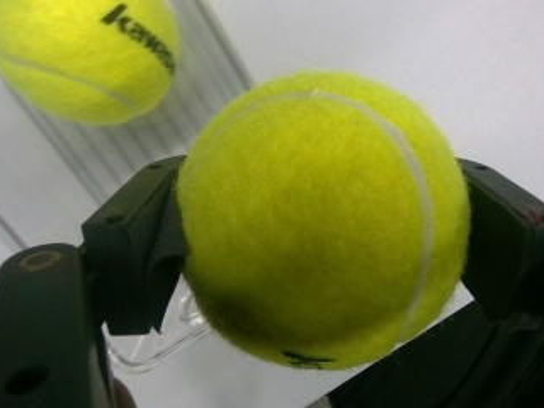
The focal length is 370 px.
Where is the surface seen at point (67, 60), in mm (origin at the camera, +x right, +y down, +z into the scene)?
(-68, -48, 128)

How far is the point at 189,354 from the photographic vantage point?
22.6cm

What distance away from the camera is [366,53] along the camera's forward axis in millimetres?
201

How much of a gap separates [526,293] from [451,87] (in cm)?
18.2

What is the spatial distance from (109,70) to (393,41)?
148 millimetres

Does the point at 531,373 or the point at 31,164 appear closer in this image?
the point at 31,164

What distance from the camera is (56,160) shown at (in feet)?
0.637

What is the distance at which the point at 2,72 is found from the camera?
0.444 feet

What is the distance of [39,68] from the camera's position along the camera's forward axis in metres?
0.130

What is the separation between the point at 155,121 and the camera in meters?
0.196

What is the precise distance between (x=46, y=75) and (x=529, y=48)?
250 mm

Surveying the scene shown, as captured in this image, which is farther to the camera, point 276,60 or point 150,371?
point 150,371

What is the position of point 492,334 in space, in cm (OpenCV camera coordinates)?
(16.4, 9.7, 26.1)

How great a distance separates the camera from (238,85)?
19.7 centimetres

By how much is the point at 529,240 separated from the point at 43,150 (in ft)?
0.686

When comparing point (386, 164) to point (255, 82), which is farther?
point (255, 82)

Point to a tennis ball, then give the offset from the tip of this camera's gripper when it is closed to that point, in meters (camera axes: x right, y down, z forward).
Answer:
(323, 221), offset (-0.004, 0.007, -0.048)

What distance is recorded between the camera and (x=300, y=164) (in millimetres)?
59
